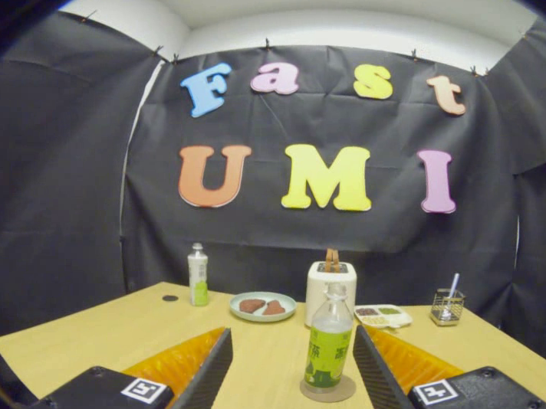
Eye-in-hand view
1. Tell me whether the point at x=95, y=281 is closer to the camera than the point at x=386, y=305.
Nope
2. How much distance separates the camera from the point at x=342, y=353?
About 28.1 centimeters
3. Relative to the point at x=462, y=309, how far back does the point at x=420, y=161 sit?
About 39.3 centimeters
4. Which is the more faraway one, the point at x=166, y=168 or the point at x=264, y=352?
The point at x=166, y=168
